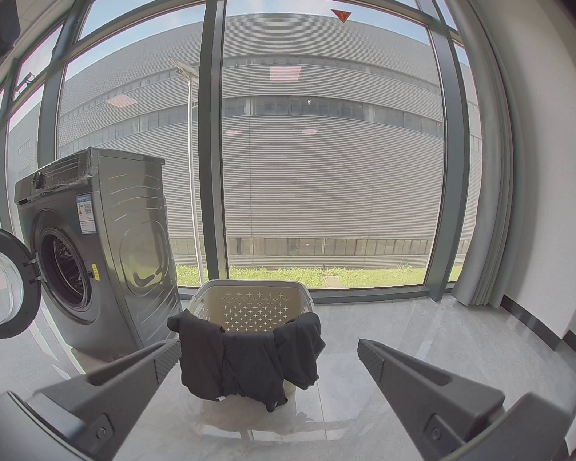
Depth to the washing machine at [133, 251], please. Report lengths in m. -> roughly 0.511m
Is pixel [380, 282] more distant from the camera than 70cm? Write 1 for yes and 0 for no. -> 1
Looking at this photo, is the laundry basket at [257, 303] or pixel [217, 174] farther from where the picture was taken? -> pixel [217, 174]
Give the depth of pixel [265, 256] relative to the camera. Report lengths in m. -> roughly 1.122m
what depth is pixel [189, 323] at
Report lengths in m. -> roughly 0.421m
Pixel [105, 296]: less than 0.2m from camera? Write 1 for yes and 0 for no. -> 0
